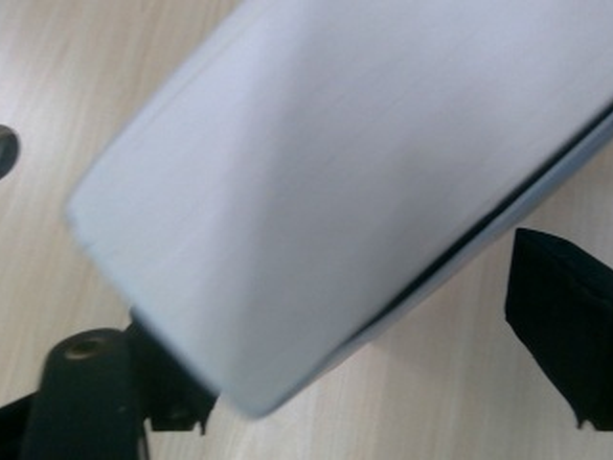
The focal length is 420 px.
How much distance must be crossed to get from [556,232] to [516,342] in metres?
0.078

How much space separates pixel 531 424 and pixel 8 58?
0.477m

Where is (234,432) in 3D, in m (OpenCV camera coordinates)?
(-0.045, 0.128, 0.266)

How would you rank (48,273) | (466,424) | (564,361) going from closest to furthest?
(564,361) → (466,424) → (48,273)

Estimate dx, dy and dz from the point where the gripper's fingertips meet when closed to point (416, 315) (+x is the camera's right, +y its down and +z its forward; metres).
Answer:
(0.054, 0.048, 0.153)

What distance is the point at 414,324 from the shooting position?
0.868ft

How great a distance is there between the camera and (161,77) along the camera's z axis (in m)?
0.335

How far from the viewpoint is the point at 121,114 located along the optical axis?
1.089 feet

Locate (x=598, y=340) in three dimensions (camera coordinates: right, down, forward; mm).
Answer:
(49, 19, 66)

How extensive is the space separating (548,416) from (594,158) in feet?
0.567

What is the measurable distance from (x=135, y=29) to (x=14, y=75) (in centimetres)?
10.5

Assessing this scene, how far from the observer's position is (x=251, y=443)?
26.3 centimetres

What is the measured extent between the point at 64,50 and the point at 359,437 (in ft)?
1.224

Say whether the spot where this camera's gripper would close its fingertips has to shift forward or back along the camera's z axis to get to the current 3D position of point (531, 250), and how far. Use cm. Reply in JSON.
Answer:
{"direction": "back", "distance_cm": 2.3}

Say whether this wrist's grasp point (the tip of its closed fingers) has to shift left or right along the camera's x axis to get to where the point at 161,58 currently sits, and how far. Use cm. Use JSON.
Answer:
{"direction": "left", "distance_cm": 13.2}

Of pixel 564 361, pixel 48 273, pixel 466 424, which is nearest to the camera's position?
pixel 564 361

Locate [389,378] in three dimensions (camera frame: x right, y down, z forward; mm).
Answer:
(53, 94, 259)

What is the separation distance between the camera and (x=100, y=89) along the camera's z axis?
1.116 ft

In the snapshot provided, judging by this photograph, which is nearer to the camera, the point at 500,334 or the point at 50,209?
the point at 500,334

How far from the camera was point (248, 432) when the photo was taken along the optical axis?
0.265 meters

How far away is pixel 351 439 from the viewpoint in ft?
0.835

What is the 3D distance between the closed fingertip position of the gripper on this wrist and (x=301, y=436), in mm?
191

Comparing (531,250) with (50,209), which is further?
(50,209)

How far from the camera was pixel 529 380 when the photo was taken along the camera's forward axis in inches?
9.74

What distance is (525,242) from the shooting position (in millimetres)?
92

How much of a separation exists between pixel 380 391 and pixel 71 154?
28.5cm
